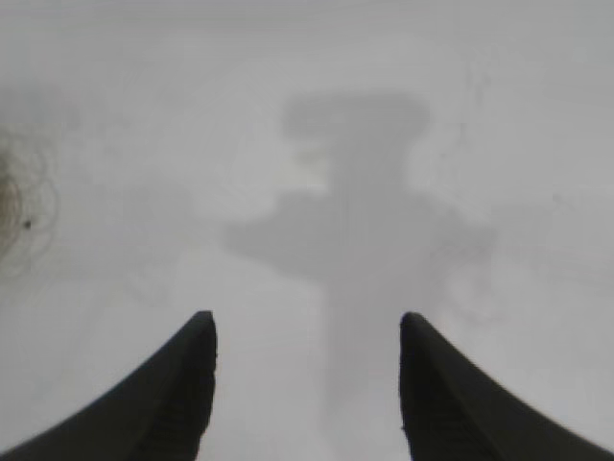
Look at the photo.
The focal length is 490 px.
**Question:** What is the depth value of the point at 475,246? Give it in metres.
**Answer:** 0.309 m.

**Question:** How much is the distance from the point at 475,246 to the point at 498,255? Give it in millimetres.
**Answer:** 15 mm.

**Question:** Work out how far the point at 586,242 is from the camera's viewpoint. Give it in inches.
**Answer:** 11.9 in.

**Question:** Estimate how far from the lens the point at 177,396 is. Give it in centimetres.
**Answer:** 9.0 cm.

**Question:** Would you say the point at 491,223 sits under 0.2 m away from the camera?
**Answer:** No.

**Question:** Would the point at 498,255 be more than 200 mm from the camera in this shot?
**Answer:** Yes.

